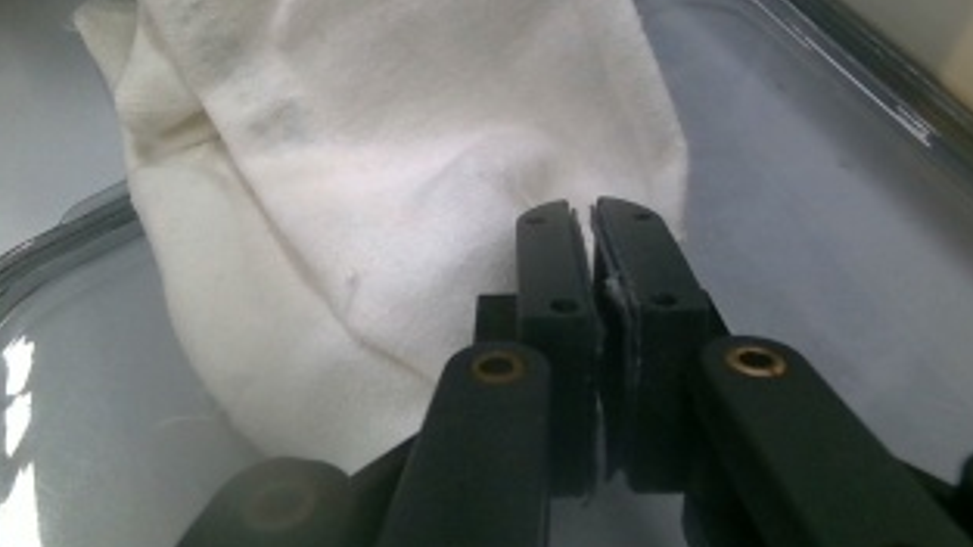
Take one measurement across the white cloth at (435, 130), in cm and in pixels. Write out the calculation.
Physical size ≈ 8.8 cm
Endpoints: (144, 225), (653, 60)
Apparent size = √((653 − 144)² + (225 − 60)²) = 535 px
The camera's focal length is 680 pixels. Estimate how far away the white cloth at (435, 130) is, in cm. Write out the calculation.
Distance = focal length × physical size ÷ apparent size = 680 × 8.8 ÷ 535 = 11.2 cm
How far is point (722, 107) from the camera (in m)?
0.143
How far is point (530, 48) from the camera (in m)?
0.109
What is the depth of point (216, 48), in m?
0.107
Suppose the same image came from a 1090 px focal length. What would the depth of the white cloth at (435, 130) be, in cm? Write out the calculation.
Distance = focal length × physical size ÷ apparent size = 1090 × 8.8 ÷ 535 = 17.9 cm
